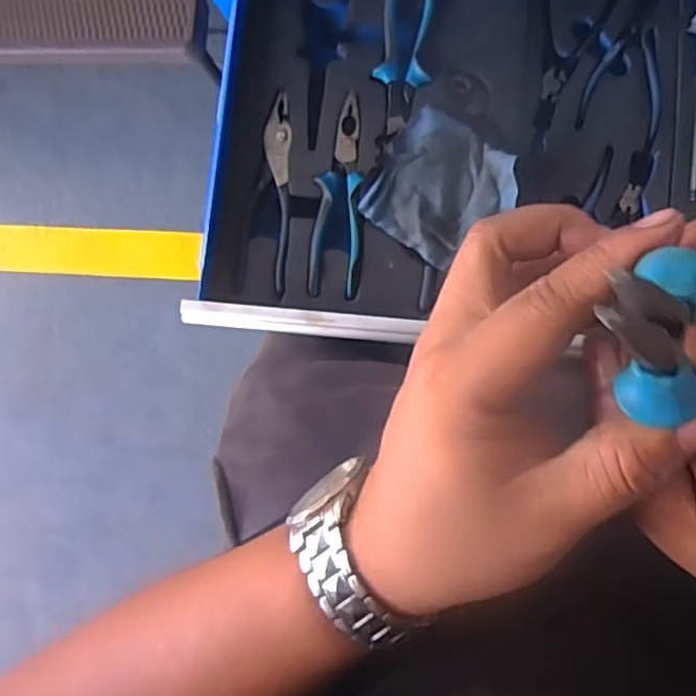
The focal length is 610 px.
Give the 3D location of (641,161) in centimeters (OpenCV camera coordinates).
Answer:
(28.3, -17.9, 55.4)

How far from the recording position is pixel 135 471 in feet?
4.917

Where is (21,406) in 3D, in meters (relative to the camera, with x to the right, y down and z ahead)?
(-0.736, 0.124, 1.477)

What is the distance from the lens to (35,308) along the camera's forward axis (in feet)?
4.777

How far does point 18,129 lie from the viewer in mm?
1435

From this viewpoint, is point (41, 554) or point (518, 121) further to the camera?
point (41, 554)

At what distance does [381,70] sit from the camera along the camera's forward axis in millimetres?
584

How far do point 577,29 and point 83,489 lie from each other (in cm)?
140.9

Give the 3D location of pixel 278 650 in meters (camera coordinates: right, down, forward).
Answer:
(-0.023, 0.105, 0.233)

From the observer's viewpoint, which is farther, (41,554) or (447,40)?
(41,554)

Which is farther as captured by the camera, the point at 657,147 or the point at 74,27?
the point at 74,27

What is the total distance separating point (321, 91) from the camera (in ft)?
1.959

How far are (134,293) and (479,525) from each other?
1329 mm

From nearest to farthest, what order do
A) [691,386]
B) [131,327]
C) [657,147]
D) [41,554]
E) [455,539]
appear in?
[691,386], [455,539], [657,147], [131,327], [41,554]

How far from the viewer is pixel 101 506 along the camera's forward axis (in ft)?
5.013

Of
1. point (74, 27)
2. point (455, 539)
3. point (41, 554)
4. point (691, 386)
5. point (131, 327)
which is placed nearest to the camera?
point (691, 386)

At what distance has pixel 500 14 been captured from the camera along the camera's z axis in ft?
1.843

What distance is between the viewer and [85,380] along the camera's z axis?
56.78 inches

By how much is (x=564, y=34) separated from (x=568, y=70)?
0.035 metres

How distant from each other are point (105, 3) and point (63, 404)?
87.7cm

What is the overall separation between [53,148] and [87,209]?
165mm

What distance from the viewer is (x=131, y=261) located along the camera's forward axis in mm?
1387
